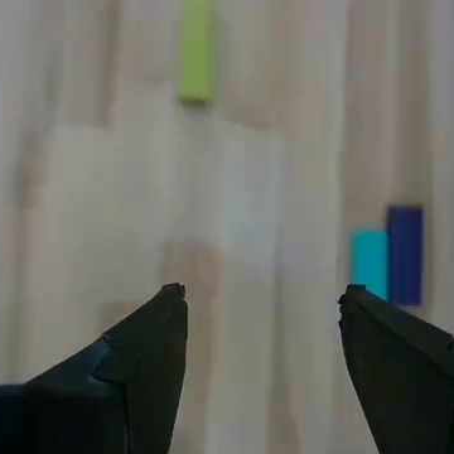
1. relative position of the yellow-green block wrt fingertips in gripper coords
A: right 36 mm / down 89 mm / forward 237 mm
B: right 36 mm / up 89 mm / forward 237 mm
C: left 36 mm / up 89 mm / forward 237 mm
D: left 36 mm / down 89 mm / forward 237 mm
C
